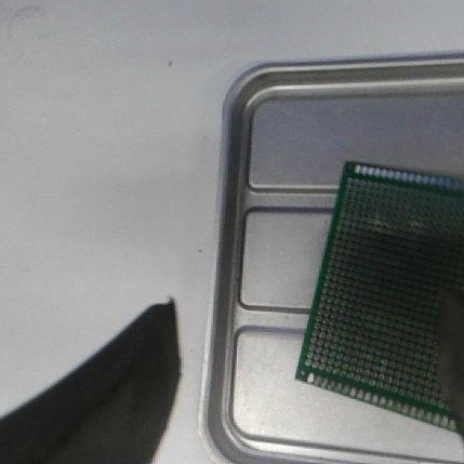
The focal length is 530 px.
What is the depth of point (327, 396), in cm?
19.0
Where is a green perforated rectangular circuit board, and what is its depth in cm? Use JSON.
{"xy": [410, 286], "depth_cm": 18.9}
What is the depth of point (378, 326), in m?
0.189
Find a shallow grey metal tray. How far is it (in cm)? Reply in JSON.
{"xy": [239, 269], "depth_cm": 20.5}
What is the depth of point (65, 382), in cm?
8.3
